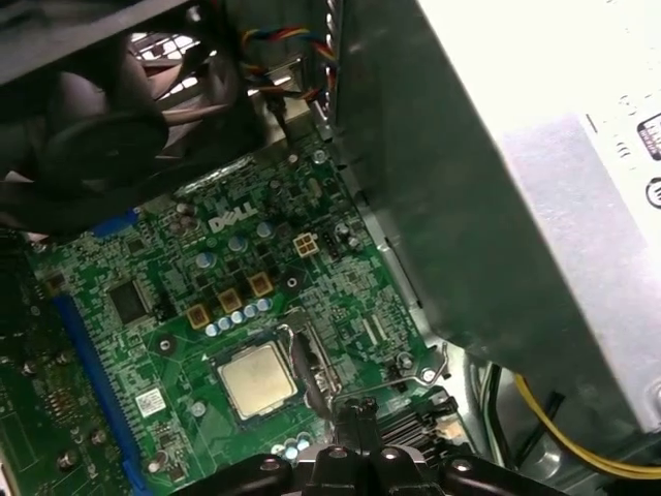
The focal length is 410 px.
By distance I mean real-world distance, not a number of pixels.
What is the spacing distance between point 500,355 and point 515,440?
0.390 ft

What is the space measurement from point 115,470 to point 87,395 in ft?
0.12

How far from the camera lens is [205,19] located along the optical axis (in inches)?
3.55

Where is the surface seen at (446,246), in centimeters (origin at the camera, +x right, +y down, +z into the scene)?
(4.1, -0.2, 14.2)

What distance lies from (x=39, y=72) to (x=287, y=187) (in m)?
0.14

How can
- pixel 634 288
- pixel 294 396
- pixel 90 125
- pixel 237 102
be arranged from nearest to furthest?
pixel 634 288
pixel 90 125
pixel 237 102
pixel 294 396

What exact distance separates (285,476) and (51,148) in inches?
4.24

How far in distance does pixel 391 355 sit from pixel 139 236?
15.1cm

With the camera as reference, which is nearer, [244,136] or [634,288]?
[634,288]

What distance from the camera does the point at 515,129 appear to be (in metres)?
0.08

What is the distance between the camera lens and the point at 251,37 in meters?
0.15

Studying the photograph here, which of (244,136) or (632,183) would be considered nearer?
(632,183)

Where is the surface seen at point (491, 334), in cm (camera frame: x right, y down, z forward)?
(5.6, 2.8, 14.0)

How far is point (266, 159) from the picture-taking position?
22.4 centimetres

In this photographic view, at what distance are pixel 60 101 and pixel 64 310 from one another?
139 millimetres

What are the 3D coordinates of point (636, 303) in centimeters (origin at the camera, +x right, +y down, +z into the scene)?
(6.2, 1.0, 8.2)

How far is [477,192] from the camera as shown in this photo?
0.332 feet

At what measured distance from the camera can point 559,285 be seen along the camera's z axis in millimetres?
85

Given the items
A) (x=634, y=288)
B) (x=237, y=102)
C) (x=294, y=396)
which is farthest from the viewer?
(x=294, y=396)

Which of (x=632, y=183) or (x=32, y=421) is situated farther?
(x=32, y=421)

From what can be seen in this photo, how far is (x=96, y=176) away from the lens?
135 millimetres

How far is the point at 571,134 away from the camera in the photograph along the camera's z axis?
8.4 centimetres

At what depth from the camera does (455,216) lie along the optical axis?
0.12 metres
